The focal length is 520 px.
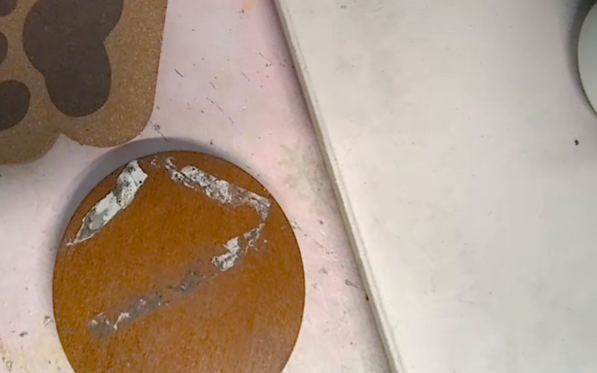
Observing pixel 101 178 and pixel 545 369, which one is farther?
pixel 545 369

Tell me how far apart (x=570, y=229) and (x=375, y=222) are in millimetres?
100

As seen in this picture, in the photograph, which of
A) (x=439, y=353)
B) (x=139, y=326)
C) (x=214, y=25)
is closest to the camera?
(x=139, y=326)

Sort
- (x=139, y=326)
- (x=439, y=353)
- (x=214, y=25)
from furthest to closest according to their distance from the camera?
(x=439, y=353) → (x=214, y=25) → (x=139, y=326)

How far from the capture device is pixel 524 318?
28.9 cm

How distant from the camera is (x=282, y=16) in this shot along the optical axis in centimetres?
25.4

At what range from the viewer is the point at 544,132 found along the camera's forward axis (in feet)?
0.984

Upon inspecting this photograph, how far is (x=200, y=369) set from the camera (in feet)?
0.741

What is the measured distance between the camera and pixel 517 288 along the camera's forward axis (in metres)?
0.289

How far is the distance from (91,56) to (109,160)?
4.6cm

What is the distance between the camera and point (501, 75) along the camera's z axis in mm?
294

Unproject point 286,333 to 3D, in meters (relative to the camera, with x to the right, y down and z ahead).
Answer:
(-0.009, 0.059, 0.239)

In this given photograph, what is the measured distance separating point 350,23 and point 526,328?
0.158 metres

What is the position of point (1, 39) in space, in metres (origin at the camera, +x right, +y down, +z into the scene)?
(-0.133, -0.061, 0.206)

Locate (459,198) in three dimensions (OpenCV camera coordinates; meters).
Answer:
(0.072, 0.004, 0.282)

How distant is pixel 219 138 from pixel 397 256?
0.323 feet

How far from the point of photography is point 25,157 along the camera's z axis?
0.209m

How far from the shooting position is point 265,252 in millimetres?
237

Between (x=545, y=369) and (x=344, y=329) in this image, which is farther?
(x=545, y=369)

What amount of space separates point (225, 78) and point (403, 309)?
0.425 feet

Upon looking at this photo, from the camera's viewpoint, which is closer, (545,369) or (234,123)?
(234,123)

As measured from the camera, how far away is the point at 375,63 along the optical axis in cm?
27.2

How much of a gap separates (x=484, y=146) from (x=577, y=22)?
85 millimetres
